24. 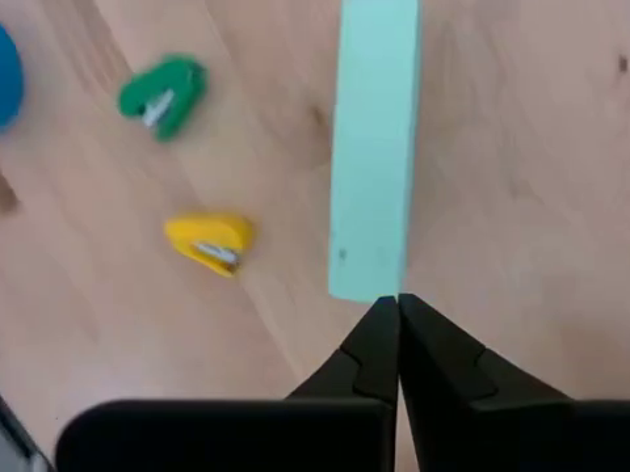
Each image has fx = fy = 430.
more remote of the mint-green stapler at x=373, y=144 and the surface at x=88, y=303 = surface at x=88, y=303
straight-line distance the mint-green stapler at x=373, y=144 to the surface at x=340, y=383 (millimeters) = 106
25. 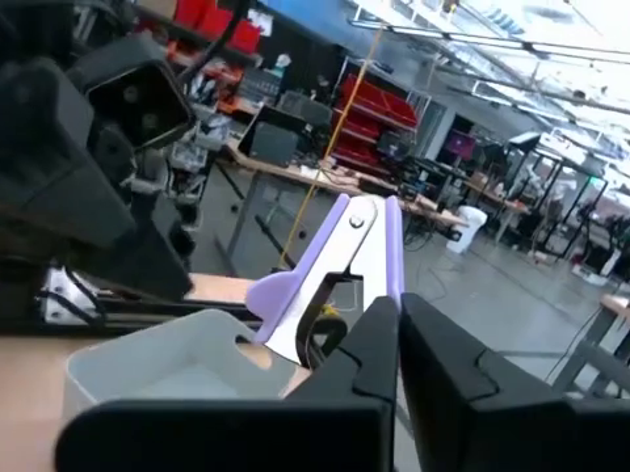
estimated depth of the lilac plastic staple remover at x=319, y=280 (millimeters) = 127
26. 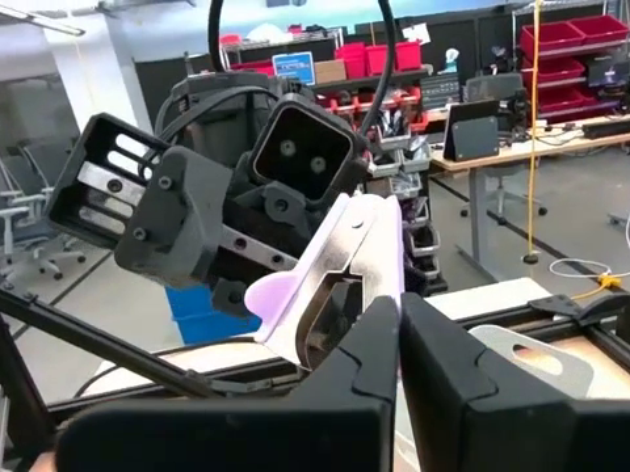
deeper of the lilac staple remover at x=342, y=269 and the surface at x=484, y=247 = surface at x=484, y=247
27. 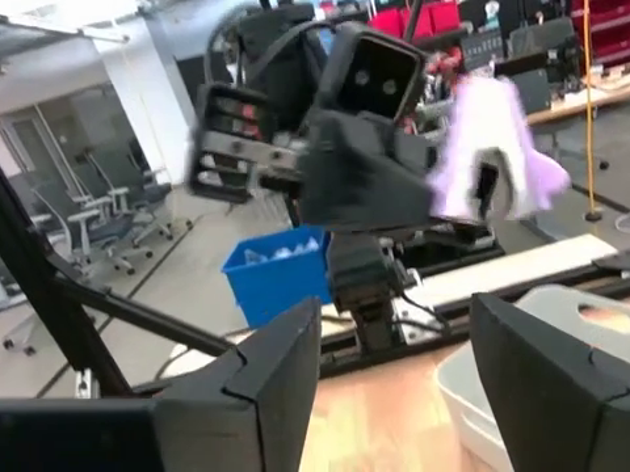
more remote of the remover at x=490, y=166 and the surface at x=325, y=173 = surface at x=325, y=173
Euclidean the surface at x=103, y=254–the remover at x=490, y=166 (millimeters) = 4124
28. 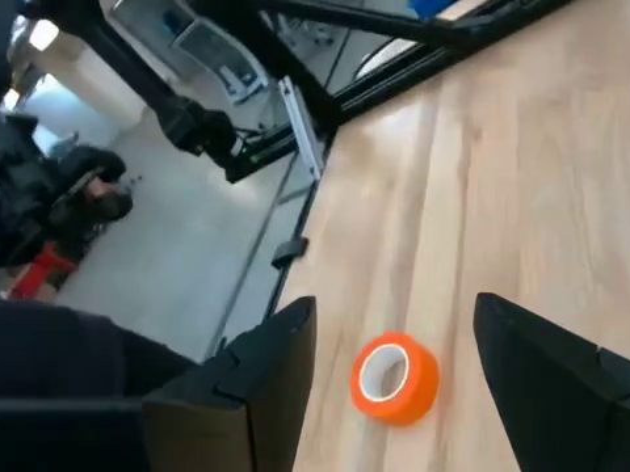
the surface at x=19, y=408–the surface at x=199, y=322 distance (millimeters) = 2596
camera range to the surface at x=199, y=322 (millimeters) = 2507
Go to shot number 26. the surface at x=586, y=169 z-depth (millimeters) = 4208
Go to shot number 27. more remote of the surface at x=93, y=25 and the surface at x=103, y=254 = surface at x=93, y=25
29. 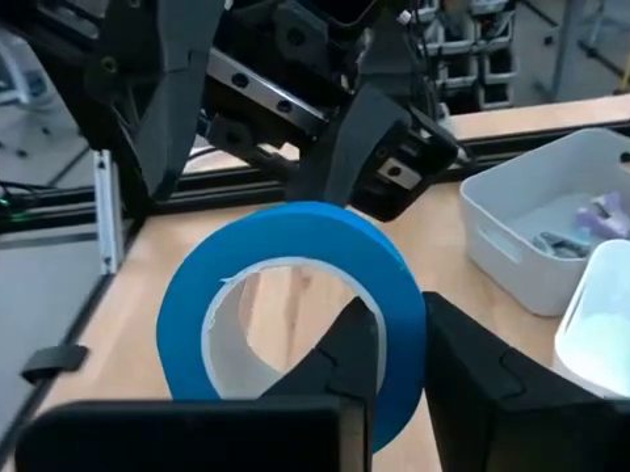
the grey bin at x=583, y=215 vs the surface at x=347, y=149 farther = grey bin at x=583, y=215
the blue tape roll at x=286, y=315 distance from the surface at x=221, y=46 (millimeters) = 303
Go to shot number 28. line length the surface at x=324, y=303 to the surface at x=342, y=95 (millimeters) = 362
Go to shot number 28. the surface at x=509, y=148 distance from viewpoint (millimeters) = 367
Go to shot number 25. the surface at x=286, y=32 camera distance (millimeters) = 4860
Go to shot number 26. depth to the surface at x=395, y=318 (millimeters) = 87
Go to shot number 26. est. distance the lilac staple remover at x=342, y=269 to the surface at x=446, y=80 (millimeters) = 4936
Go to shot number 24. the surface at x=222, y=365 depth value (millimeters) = 246
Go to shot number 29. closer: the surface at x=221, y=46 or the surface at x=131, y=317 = surface at x=221, y=46
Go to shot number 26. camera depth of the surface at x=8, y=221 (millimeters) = 3402
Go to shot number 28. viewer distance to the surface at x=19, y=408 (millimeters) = 37
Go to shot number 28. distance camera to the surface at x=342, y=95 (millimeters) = 648
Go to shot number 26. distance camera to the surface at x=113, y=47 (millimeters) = 4531
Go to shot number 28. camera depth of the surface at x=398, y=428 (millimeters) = 291
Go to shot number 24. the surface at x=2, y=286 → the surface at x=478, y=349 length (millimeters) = 285
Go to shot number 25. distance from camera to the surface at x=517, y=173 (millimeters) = 5015
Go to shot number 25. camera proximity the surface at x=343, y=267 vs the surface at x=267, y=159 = surface at x=343, y=267
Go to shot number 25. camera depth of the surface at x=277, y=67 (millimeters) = 4941
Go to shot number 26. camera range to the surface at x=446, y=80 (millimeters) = 4522
